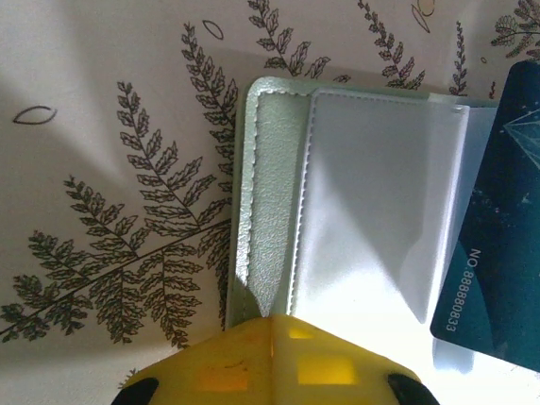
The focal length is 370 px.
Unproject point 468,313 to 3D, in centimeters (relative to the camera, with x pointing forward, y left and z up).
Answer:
(11.2, -6.1, -3.4)

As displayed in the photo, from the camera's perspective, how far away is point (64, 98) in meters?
0.07

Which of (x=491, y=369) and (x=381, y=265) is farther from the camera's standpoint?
(x=491, y=369)

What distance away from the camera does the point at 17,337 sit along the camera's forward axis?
0.07 m

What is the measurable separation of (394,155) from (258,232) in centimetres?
4.4

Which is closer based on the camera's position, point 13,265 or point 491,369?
point 13,265

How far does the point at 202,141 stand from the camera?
81mm

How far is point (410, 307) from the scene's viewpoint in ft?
0.38

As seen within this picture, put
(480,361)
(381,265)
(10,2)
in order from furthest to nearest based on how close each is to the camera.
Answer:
(480,361), (381,265), (10,2)

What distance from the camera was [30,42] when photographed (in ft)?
0.21

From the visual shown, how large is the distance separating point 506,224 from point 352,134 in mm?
54

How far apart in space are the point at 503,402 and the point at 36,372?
193 mm

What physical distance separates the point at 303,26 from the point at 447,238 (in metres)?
0.08

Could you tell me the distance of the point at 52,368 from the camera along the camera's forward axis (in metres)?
0.07

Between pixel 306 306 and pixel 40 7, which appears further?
pixel 306 306

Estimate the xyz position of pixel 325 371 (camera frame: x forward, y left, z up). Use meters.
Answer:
(0.073, -0.011, -0.034)

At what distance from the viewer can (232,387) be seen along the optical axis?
63 mm

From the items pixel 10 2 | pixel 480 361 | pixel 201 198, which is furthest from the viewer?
pixel 480 361

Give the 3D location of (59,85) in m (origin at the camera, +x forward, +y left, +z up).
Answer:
(0.066, 0.038, 0.021)

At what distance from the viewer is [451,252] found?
11.9 cm

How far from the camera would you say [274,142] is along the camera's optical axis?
0.279 feet

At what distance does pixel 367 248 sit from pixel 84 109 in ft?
0.26
